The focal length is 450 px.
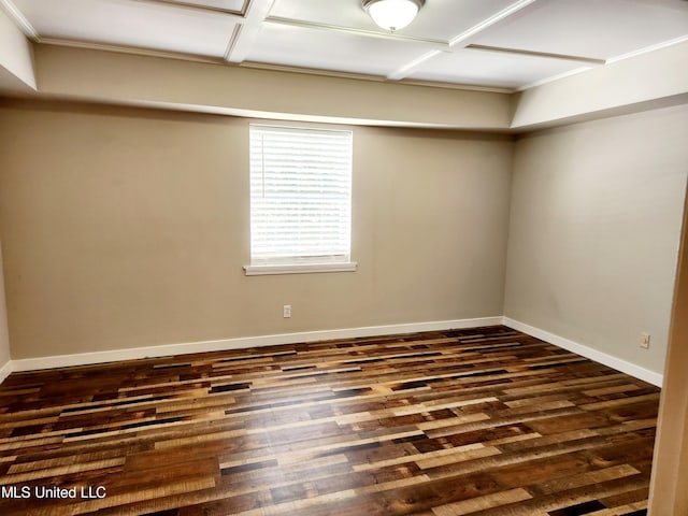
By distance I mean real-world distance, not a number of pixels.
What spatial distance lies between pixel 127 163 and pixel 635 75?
3.99 m

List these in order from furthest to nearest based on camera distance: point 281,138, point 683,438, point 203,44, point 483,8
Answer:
1. point 281,138
2. point 203,44
3. point 483,8
4. point 683,438

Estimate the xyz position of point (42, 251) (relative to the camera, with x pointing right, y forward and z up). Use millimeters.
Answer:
(-2424, 3604, 56)

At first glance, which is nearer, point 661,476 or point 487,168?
point 661,476

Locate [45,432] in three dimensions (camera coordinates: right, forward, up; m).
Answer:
(-1.80, 2.70, -1.05)

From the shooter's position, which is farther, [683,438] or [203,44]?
[203,44]

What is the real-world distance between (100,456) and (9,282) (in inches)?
76.0

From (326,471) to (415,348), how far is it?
7.04 feet

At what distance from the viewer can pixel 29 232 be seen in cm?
356

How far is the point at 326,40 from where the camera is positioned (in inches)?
119

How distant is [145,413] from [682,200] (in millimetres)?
4028

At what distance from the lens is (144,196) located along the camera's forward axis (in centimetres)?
382

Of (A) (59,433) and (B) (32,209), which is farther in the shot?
(B) (32,209)

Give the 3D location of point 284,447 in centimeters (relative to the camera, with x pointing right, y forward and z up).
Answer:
(-34, 258, -109)

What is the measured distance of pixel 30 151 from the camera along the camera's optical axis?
3.48 meters

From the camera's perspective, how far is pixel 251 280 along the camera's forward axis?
4.23 m

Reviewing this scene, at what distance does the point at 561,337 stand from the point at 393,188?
2.23m

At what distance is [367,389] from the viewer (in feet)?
11.1

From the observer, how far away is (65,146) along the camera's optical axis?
3.56 metres

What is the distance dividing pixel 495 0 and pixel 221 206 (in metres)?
2.70

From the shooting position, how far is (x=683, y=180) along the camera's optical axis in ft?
10.6

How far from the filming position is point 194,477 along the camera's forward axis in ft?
7.51

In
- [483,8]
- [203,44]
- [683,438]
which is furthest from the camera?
[203,44]
